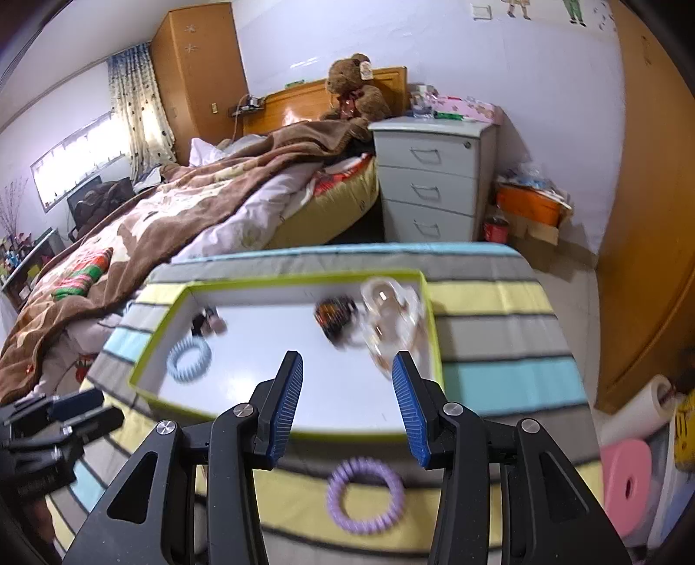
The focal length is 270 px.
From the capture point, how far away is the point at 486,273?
27.6 centimetres

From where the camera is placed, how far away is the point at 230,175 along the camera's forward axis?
1.023 meters

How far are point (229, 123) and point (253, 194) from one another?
5.242 ft

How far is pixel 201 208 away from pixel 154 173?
5.907 ft

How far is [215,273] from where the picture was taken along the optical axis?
0.360 m

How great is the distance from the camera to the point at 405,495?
133mm

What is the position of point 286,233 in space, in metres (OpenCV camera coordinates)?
(-0.175, -0.176, 0.775)

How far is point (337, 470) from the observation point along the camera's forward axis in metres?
0.154

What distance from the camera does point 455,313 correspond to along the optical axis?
24.3 centimetres

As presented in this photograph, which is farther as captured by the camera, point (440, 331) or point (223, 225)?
point (223, 225)

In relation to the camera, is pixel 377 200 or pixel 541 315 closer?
pixel 541 315

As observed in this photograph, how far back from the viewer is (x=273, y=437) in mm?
68

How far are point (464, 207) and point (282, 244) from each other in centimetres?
61.6

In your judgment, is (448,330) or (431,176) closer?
(448,330)

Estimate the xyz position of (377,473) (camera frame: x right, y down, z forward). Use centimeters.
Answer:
(2.1, 11.8, 14.4)

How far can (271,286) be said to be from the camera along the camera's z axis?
0.909 ft

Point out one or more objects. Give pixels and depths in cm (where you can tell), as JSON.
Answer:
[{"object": "purple spiral hair tie", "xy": [365, 496]}, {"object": "pink bead", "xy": [213, 321], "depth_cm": 26.0}, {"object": "shallow green-rimmed box", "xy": [143, 378], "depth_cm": 20.5}, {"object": "striped table", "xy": [500, 330], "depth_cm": 21.7}, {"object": "pink stool", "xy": [626, 483]}, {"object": "orange butterfly clip", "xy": [337, 319], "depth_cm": 23.6}]

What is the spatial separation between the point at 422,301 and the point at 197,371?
0.226 meters
